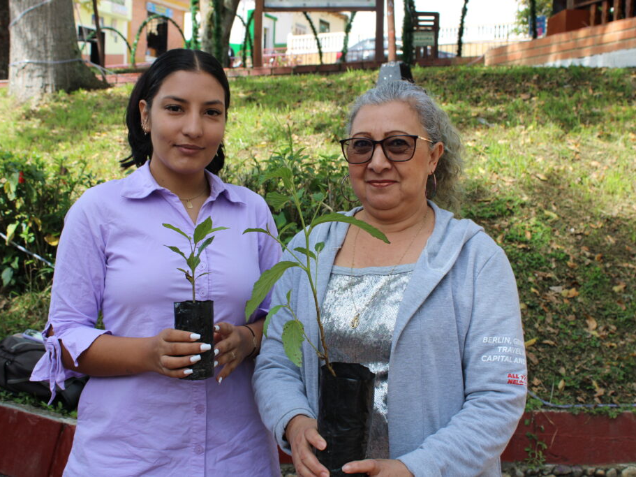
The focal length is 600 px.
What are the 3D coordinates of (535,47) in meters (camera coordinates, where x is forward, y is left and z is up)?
(9.87, -3.55, 3.12)

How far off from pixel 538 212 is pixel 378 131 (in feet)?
12.4

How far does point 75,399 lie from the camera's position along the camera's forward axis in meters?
3.41

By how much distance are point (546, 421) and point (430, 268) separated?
2.24 metres

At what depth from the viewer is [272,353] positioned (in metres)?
1.81

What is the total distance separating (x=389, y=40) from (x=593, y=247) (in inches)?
144

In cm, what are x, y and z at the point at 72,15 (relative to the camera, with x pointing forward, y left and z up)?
(907, 373, 339)

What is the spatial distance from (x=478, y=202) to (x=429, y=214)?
363 cm

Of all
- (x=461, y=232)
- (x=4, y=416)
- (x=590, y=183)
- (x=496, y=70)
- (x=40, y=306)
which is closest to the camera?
(x=461, y=232)

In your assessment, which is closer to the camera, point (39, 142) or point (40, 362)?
point (40, 362)

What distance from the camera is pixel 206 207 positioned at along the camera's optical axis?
190cm

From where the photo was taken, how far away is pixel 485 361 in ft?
5.08

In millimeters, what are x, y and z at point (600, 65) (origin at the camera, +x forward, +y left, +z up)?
(8664, -4020, 2469)

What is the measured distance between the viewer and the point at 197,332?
1548 millimetres

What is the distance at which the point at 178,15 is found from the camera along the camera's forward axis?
33238 mm

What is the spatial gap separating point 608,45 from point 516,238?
522 centimetres

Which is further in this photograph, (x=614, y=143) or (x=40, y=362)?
(x=614, y=143)

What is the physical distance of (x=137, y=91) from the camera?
6.34ft

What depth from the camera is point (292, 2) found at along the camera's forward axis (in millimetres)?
10360

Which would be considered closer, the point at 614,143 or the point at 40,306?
the point at 40,306

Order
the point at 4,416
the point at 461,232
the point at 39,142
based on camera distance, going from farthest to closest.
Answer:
the point at 39,142 → the point at 4,416 → the point at 461,232

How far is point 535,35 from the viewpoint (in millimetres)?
13205

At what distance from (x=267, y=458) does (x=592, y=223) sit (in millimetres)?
4062
